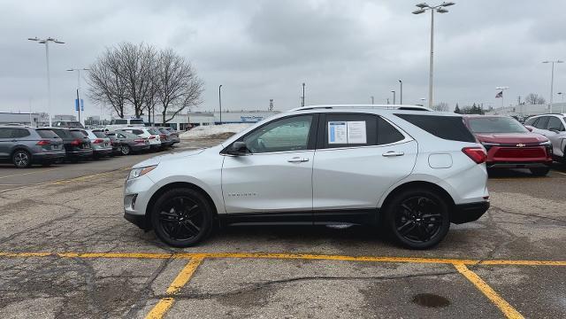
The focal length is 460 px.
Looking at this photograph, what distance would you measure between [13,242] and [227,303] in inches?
146

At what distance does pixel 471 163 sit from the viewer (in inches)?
215

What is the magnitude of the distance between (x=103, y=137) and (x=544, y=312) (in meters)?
22.0

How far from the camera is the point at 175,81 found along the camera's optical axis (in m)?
51.9

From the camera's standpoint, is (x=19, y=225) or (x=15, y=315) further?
(x=19, y=225)

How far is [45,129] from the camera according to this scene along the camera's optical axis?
18.4 m

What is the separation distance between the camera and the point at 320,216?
5.45 meters

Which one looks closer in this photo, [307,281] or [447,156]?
[307,281]

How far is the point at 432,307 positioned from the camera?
391cm

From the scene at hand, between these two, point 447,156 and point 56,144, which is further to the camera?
point 56,144

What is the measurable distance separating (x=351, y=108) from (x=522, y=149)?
751 cm

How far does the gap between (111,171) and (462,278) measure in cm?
1385

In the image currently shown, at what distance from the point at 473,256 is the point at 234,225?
282 centimetres

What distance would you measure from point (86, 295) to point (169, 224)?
5.14ft

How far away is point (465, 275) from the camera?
4.68 meters

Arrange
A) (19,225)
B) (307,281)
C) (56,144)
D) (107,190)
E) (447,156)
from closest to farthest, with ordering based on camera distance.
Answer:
1. (307,281)
2. (447,156)
3. (19,225)
4. (107,190)
5. (56,144)

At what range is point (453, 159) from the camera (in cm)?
543

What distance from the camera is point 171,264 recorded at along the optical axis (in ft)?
16.5

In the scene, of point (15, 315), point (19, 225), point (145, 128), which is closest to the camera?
point (15, 315)

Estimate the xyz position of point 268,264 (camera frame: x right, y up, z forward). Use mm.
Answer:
(-159, -1143, 5016)

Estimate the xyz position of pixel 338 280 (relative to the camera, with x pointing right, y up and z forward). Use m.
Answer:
(0.55, -1.19, 4.54)

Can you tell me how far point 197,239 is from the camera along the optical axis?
5602mm

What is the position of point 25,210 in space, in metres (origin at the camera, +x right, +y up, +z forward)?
(-4.67, -0.92, 8.34)
